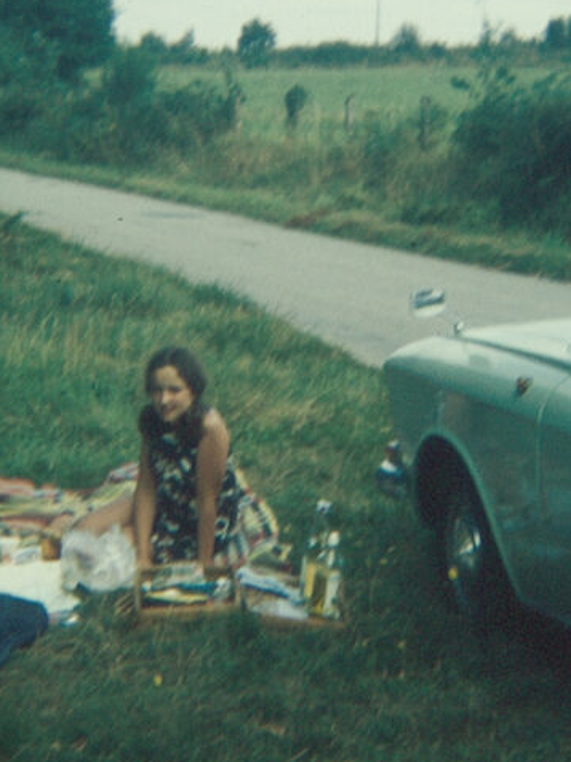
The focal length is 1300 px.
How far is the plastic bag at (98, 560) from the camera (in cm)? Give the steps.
Edges: (60, 561), (136, 561)
Actual span: about 30.3 cm
Span in pixels = 136 - 60 = 76 px
Depth = focal length * actual span / span in pixels = 1300 * 30.3 / 76 = 518.3 cm
